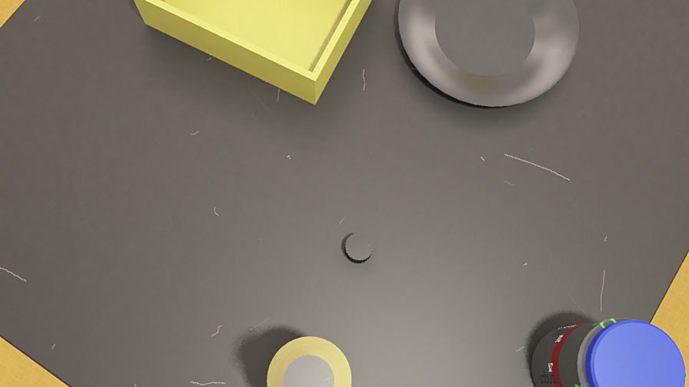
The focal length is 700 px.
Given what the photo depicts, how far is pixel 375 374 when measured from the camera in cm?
63.0

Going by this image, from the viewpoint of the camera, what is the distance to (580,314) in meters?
0.652

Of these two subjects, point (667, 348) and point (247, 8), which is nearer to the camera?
point (667, 348)

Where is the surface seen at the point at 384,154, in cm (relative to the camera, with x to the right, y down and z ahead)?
(4.0, -3.8, 68.3)

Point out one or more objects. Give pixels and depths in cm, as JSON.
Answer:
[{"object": "cap", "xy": [358, 247], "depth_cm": 63.8}]

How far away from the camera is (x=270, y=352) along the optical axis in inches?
24.83

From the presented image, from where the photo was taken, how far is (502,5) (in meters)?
0.725

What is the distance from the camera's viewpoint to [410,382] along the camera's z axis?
63.0 cm

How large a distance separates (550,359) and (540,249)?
0.119 m

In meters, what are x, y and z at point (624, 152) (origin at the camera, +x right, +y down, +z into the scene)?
(0.280, -0.041, 0.695)

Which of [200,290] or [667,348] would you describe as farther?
[200,290]

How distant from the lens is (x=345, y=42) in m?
0.693

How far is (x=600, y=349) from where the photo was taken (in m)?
0.507

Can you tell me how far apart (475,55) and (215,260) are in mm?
331

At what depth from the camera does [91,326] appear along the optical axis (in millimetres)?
629

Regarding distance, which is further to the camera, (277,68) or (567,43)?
(567,43)

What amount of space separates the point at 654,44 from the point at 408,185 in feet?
1.001

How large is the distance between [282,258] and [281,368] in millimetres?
195
